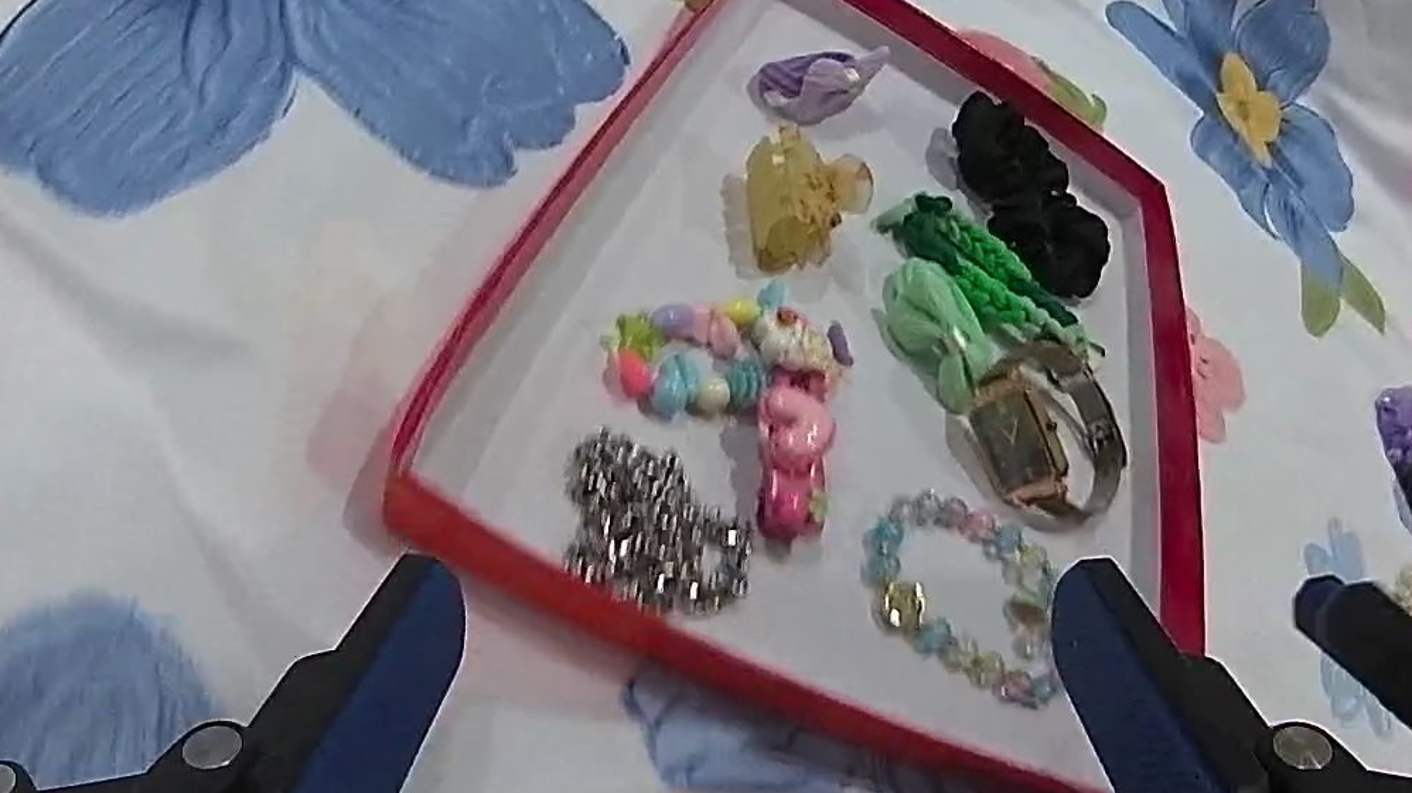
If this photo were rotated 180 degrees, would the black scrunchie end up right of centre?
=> no
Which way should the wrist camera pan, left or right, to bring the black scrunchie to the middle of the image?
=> right
